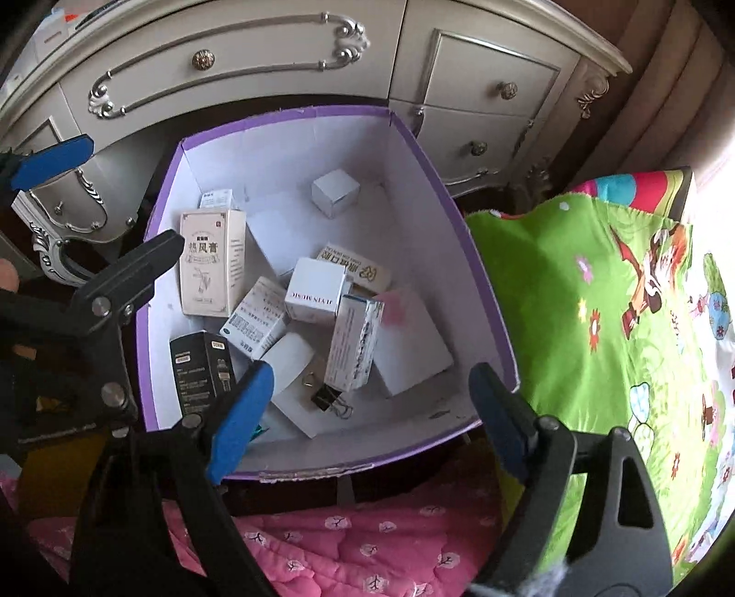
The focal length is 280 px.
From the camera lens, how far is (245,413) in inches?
3.16

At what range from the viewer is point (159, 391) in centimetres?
14.9

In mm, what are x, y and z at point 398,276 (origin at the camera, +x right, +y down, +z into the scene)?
(30, -12, 297)

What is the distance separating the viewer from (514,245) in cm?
18.8

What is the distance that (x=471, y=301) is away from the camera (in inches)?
7.74

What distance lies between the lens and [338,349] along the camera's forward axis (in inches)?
8.35

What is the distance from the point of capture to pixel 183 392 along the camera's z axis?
0.568 ft

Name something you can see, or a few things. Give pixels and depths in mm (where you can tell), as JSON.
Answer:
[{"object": "pink quilt", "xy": [367, 546]}, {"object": "black binder clip", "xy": [329, 397], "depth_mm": 229}, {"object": "white cube", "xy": [335, 190], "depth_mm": 305}, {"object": "cream dresser", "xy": [257, 41]}, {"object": "green cartoon cloth", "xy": [597, 312], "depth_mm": 165}]

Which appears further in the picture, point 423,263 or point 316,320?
point 423,263

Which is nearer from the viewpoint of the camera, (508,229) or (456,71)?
(508,229)

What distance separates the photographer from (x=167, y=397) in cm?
15.7

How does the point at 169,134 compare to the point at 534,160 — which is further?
the point at 534,160

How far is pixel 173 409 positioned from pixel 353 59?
1.260 feet

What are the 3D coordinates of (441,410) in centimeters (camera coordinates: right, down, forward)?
(5.7, 9.8, 20.5)

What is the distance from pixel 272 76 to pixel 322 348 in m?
0.32

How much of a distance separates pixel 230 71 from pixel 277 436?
0.40 metres

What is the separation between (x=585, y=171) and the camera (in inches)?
14.13

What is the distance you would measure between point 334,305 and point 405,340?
73 millimetres
